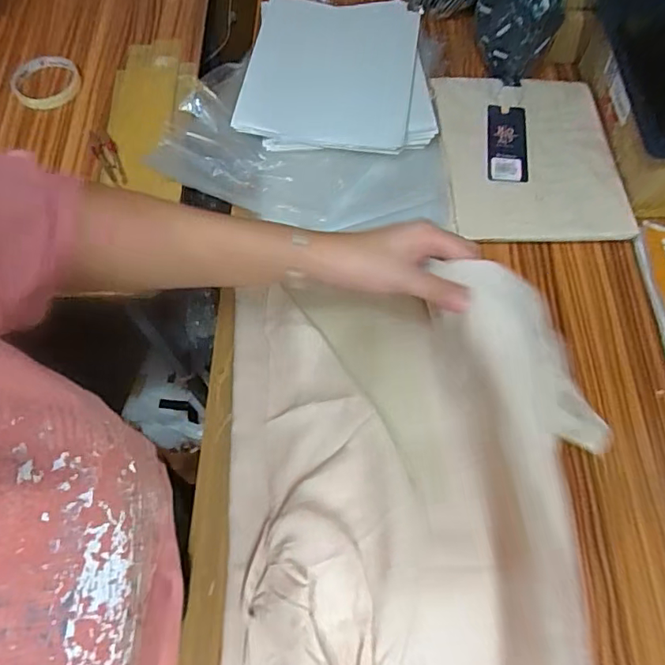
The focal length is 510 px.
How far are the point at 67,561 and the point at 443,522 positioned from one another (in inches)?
13.61

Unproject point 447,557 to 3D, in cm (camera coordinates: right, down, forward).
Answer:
(10.3, 20.1, 45.5)

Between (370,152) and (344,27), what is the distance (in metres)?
0.24

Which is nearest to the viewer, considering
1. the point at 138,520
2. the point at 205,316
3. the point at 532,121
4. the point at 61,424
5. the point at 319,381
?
the point at 61,424

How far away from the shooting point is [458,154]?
624 millimetres

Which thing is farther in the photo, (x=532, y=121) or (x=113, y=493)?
(x=532, y=121)

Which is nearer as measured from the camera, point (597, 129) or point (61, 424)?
point (61, 424)

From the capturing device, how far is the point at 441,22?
77.7 cm

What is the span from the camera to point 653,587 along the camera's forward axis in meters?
0.46

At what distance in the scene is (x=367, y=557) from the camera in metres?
0.44

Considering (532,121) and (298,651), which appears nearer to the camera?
(298,651)

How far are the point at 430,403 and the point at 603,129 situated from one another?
435 millimetres

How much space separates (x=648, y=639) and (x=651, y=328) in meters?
0.30

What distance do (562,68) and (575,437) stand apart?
0.57m

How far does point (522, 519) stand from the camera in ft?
1.45

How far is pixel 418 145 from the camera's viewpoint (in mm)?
645

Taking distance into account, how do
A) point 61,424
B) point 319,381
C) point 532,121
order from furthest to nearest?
point 532,121 → point 319,381 → point 61,424

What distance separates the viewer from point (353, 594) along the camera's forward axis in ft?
1.40

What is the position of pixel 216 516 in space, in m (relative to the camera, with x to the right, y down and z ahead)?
(-0.104, 0.166, 0.459)

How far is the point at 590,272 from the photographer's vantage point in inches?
23.24

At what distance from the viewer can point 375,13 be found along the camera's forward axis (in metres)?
0.74

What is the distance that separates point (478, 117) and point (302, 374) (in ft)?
1.33

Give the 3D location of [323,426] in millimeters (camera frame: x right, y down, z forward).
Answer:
(-9, 89, 483)
